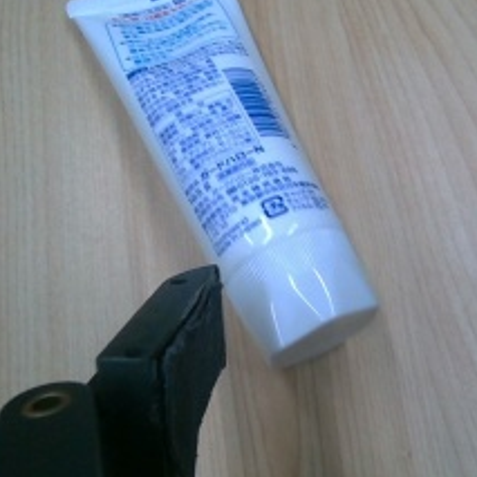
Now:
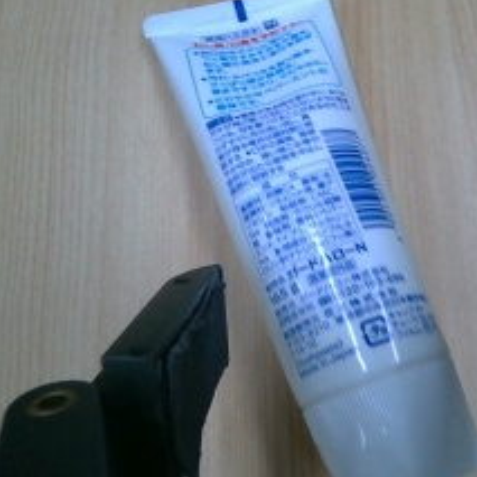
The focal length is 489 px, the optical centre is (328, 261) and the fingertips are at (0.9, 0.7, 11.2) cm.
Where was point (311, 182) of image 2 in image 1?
[216, 106]
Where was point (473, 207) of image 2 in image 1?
[366, 133]
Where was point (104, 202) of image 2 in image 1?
[44, 158]
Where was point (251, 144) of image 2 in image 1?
[165, 85]
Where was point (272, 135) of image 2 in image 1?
[182, 77]
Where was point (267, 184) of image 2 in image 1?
[180, 113]
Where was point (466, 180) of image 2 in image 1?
[358, 112]
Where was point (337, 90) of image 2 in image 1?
[235, 41]
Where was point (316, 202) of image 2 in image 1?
[221, 121]
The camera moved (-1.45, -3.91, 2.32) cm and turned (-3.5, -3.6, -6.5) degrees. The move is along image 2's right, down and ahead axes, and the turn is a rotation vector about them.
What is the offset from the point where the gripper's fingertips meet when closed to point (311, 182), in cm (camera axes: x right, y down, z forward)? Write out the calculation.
In image 1: (216, 106)
Lens distortion: small
With the camera's turn undone = (216, 106) rotated by (3.5, 3.6, 6.5) degrees = (266, 64)
Parallax in y = 64 - 182 = -118 px
Pixels from centre = 64 - 261 = -197 px
Depth = (focal length * move down - pixels from centre * move ahead) / parallax = (489 * (-3.91) - (-197) * 2.32) / (-118) = (-1911.99 - (-457.04)) / (-118) = -1454.95 / (-118) = 12.3 cm
Right of the camera = (x - centre x) * depth / focal length = (311 - 328) * 12.3 / 489 = -0.4 cm
Down from the camera = (y - centre y) * depth / focal length = (182 - 261) * 12.3 / 489 = -2.0 cm
Offset = (right, down, depth) - fingertips = (-0.4, -2.0, 12.3) - (0.9, 0.7, 11.2) = (-1.3, -2.7, 1.1) cm
If I closed now, would that point be between the fingertips? no
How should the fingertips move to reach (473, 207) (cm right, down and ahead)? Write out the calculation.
In image 1: (366, 133)
Lens distortion: small
With the camera's turn undone = (366, 133) rotated by (3.5, 3.6, 6.5) degrees = (414, 106)
Parallax in y = 106 - 207 = -101 px
Pixels from centre = 106 - 261 = -155 px
Depth = (focal length * move down - pixels from centre * move ahead) / parallax = (489 * (-3.91) - (-155) * 2.32) / (-101) = (-1911.99 - (-359.6)) / (-101) = -1552.39 / (-101) = 15.4 cm
Right of the camera = (x - centre x) * depth / focal length = (473 - 328) * 15.4 / 489 = 4.6 cm
Down from the camera = (y - centre y) * depth / focal length = (207 - 261) * 15.4 / 489 = -1.7 cm
Offset = (right, down, depth) - fingertips = (4.6, -1.7, 15.4) - (0.9, 0.7, 11.2) = (3.7, -2.4, 4.2) cm
If I closed now, would that point be between the fingertips? no
